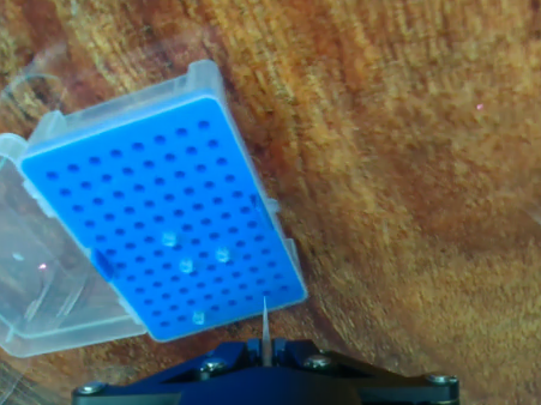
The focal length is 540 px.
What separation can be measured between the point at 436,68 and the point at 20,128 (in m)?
0.18

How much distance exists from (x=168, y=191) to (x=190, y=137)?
0.03 metres

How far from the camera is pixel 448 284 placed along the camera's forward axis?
321 millimetres

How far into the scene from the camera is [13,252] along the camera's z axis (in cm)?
27.1

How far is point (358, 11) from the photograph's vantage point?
21.5 cm

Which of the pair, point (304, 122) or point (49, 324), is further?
point (49, 324)

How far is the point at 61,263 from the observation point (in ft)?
0.91

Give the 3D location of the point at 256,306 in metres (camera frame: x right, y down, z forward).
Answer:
(-0.007, 0.051, 0.267)

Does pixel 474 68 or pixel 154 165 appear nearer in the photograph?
pixel 154 165

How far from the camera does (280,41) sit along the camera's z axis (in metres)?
0.22

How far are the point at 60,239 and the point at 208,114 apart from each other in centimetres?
11.8

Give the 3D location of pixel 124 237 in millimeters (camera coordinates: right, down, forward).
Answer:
(-63, 15, 233)

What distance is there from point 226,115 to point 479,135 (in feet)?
0.42

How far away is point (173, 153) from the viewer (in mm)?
208

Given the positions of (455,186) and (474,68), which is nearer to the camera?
(474,68)

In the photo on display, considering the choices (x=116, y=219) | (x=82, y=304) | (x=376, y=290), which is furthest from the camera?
(x=376, y=290)

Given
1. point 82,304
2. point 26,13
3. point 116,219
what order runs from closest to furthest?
1. point 26,13
2. point 116,219
3. point 82,304

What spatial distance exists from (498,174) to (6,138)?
227mm

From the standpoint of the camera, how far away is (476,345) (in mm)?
362

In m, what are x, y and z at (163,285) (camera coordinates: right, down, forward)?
(-0.050, 0.039, 0.253)

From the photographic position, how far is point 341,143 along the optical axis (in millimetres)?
252

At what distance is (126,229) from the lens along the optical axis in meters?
0.23
